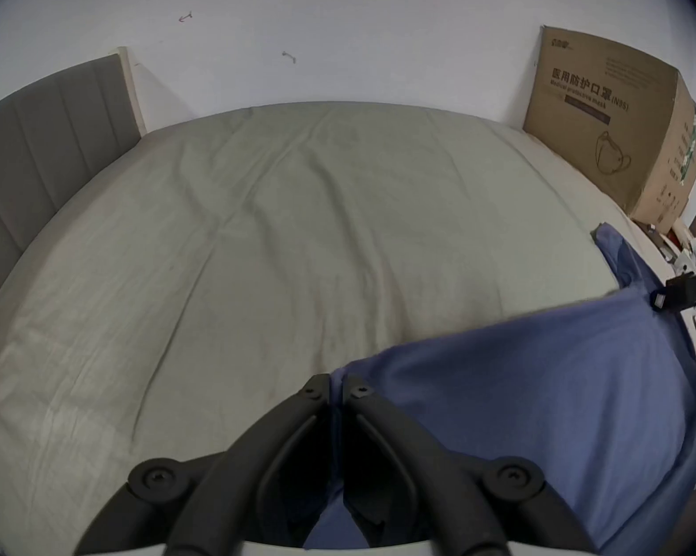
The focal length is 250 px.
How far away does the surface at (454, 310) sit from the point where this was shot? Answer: 182 mm from the camera.
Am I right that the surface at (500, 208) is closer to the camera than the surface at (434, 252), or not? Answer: No.
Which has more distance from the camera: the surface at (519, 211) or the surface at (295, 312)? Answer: The surface at (519, 211) lies farther out.
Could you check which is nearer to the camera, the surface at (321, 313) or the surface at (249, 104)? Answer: It's the surface at (321, 313).
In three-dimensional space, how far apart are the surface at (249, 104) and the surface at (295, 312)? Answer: Around 842 mm.
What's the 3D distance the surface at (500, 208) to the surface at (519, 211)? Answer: I get 35 mm.
